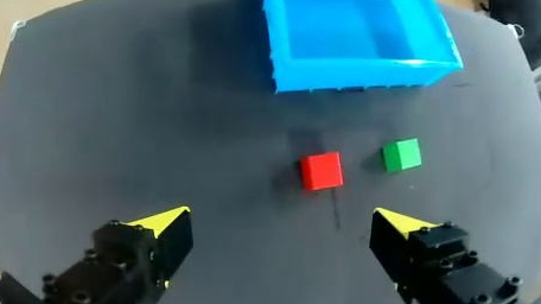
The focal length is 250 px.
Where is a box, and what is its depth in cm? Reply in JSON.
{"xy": [352, 32], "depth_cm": 30.0}
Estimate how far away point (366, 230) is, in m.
0.235
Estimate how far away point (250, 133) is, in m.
0.248
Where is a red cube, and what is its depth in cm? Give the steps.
Position in the image: (319, 170)
Edges: (319, 155), (324, 189)
Span in the image = √((324 - 319)² + (189 - 155)²) = 34 px
Real span ≈ 3.1 cm
Depth = focal length × real span / span in the image = 250 × 3.1 / 34 = 22.8 cm
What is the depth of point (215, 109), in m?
0.249
